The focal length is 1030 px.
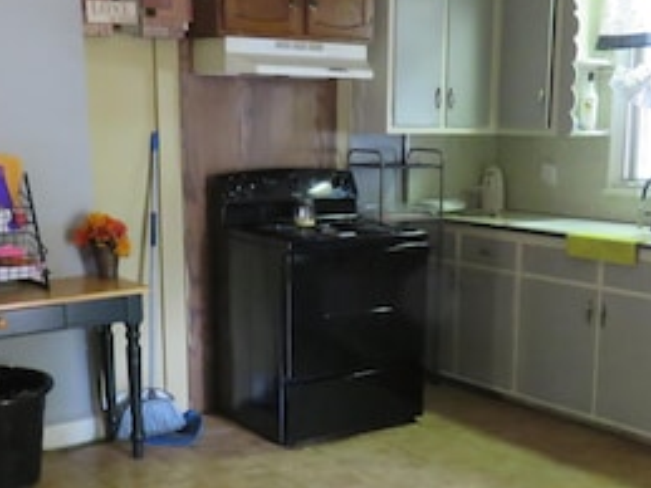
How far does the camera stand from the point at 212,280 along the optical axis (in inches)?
192

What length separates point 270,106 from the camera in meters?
4.99

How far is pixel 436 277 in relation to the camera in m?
5.41

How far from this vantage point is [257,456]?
4.34m

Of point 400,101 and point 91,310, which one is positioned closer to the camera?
point 91,310

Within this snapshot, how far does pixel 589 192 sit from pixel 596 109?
0.42 meters

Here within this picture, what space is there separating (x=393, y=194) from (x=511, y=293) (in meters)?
0.89

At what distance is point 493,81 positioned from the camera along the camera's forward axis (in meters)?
5.31

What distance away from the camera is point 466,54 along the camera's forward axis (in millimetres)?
5200

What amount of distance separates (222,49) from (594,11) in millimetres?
1839

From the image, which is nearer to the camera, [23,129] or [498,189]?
[23,129]

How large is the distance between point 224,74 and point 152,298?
1.05m

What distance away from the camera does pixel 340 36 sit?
15.7 ft

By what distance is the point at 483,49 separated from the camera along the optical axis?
17.3 ft

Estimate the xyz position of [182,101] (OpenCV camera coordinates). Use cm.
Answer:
(-64, -63, 472)

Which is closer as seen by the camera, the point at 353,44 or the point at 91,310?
the point at 91,310

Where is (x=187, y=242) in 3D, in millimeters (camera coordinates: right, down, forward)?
(-633, 1, 4813)

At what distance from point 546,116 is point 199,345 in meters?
2.02

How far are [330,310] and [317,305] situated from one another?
2.9 inches

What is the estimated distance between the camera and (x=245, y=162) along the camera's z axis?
4934 mm

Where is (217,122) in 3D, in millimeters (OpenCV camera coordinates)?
(-491, -554, 4839)
